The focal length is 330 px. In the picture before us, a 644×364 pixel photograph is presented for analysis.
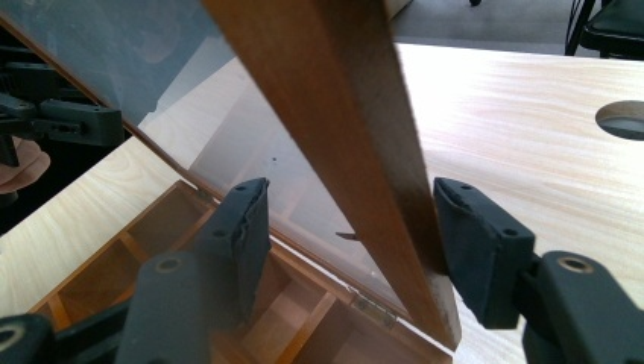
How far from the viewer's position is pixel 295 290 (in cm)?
25.3

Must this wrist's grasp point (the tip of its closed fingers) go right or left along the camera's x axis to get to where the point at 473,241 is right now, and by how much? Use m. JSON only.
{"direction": "right", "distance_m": 0.027}

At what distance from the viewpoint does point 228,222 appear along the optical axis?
2.99 inches

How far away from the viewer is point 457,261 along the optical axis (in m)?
0.085

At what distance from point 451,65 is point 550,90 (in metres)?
0.109

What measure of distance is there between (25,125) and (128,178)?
0.250m

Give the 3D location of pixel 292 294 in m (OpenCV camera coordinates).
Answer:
(-0.022, 0.086, 0.251)

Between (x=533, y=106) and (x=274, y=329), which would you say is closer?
(x=274, y=329)

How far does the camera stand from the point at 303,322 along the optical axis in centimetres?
23.5

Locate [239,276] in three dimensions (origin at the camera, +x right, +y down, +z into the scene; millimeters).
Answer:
(-18, 21, 73)

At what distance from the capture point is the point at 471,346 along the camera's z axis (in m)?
0.195

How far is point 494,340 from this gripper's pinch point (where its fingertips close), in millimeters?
152

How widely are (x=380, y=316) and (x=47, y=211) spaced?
18.27 inches

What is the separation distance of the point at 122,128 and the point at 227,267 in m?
0.177

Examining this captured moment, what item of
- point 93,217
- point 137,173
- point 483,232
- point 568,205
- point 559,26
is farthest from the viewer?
point 559,26

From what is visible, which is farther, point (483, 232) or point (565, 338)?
point (483, 232)

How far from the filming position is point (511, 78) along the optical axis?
1.122 ft

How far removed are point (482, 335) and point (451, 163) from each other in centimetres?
14.5

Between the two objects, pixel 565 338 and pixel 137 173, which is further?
pixel 137 173

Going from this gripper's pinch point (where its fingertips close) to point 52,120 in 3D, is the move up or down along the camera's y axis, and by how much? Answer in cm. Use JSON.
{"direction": "up", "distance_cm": 4.3}

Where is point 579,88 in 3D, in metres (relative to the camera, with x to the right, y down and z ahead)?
(0.240, -0.087, 0.305)

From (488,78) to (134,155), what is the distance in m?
0.460

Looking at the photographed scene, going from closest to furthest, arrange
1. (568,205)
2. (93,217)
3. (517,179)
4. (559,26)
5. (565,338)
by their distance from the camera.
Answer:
1. (565,338)
2. (568,205)
3. (517,179)
4. (93,217)
5. (559,26)

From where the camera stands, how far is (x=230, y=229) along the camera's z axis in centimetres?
7.3

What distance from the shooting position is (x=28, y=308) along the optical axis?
32.3 centimetres

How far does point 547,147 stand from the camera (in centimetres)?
27.2

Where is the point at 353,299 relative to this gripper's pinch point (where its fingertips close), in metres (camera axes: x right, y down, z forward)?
(0.009, 0.060, 0.072)
